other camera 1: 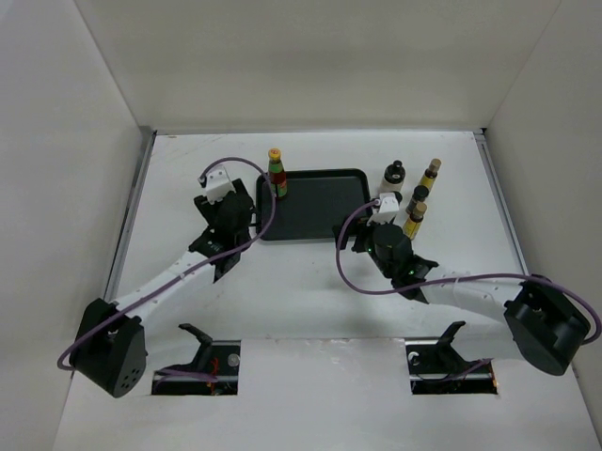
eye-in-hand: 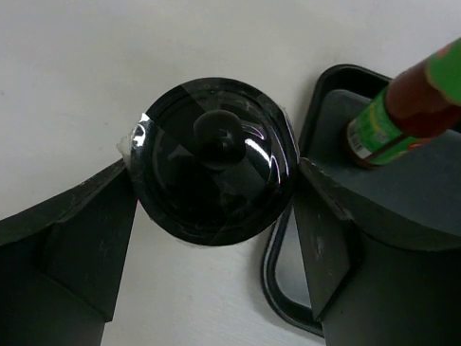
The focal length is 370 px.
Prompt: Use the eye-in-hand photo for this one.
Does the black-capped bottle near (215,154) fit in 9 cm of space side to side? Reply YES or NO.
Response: YES

